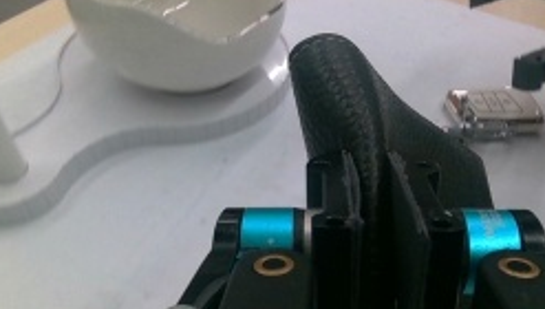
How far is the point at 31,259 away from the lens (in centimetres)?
25.7

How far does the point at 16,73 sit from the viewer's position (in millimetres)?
358

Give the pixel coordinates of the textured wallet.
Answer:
(360, 111)

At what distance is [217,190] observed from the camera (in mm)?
293

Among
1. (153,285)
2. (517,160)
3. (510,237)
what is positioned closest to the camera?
(510,237)

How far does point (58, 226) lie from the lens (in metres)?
0.273

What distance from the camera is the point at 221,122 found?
1.053 ft

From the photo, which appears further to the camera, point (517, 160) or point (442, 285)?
point (517, 160)

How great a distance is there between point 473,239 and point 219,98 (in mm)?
273

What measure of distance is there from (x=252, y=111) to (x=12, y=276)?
0.556ft

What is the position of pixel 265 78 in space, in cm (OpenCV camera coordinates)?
(-0.4, -5.5, 35.7)

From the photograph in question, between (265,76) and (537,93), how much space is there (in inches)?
8.64

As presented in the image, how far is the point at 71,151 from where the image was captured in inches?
11.65

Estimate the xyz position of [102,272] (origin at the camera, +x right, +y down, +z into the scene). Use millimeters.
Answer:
(-86, 61, 251)

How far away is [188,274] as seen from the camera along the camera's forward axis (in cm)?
25.0

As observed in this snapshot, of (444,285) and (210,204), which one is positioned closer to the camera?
(444,285)

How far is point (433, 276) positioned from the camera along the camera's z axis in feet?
0.244

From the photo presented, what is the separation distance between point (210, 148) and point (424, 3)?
0.285 m
